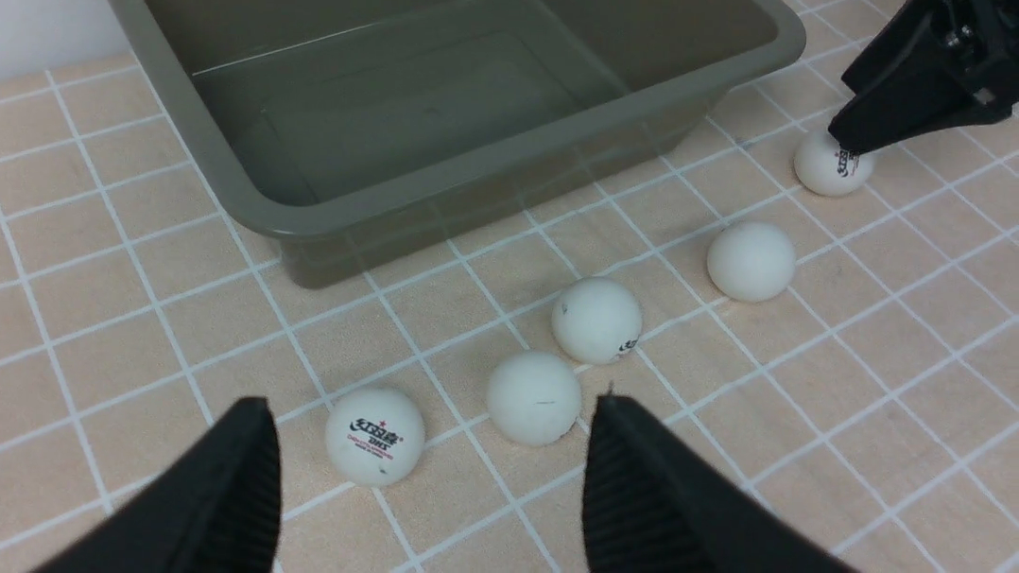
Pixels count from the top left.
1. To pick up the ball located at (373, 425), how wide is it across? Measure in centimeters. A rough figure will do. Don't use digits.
four centimetres
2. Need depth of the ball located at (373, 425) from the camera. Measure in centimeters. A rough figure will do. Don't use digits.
thirty-two centimetres
